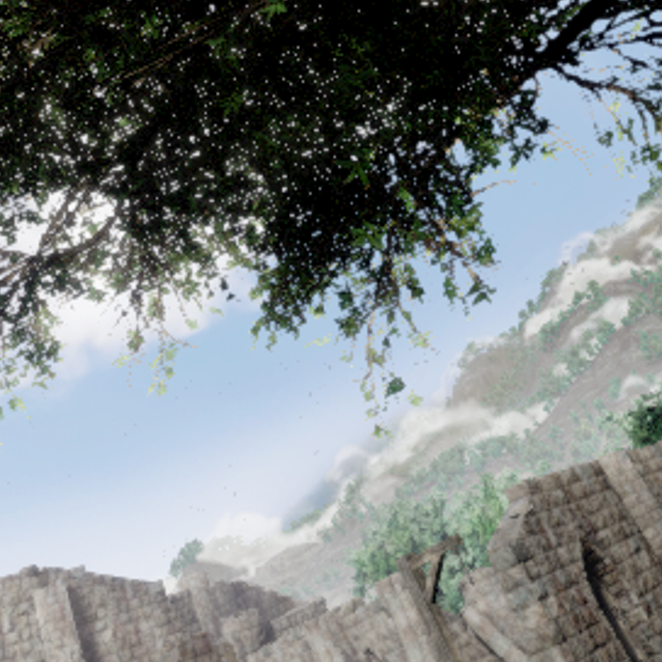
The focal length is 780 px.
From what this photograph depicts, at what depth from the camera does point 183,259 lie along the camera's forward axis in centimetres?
567

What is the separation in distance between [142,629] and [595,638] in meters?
21.1

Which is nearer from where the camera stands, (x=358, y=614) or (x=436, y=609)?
(x=436, y=609)

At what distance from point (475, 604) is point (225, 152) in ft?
88.9

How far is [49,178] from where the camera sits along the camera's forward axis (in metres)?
4.19

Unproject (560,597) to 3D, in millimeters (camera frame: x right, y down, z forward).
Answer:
(5546, 6458, 20623)

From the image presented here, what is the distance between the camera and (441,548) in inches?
572

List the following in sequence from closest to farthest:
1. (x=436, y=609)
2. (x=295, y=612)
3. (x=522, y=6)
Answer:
1. (x=522, y=6)
2. (x=436, y=609)
3. (x=295, y=612)

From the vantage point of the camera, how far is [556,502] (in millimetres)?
23046

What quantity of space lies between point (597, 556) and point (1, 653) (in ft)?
72.8

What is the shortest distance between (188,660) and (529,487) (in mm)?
10221

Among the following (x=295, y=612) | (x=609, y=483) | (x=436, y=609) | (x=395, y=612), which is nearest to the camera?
(x=436, y=609)

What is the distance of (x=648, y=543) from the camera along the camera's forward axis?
25.1 metres

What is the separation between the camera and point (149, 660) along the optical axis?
3414 centimetres

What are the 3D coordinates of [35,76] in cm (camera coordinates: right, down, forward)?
(-157, -135, 387)

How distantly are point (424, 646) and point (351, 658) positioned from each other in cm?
413

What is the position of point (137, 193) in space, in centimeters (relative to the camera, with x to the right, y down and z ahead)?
(-117, -83, 448)

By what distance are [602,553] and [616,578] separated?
71cm

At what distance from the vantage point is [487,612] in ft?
95.0

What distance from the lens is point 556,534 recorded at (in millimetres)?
22109

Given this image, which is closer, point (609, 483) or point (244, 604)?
point (609, 483)

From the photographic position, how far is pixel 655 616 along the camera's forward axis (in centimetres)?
2300
